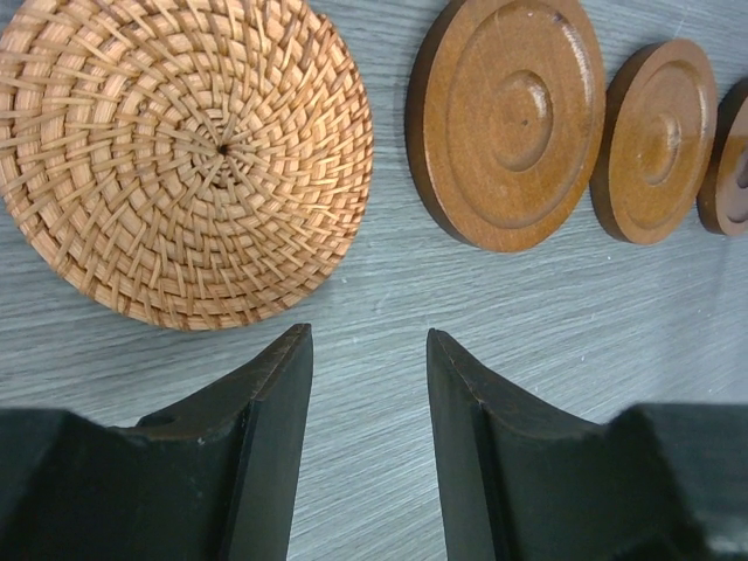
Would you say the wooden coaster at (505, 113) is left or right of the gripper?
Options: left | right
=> right
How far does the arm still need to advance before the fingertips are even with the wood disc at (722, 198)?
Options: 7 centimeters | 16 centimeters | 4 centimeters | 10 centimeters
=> 16 centimeters
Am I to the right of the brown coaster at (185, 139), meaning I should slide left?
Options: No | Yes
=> Yes
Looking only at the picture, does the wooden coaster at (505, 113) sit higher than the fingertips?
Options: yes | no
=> yes
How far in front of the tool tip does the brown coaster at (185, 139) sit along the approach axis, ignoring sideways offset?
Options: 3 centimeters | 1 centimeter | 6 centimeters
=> 3 centimeters
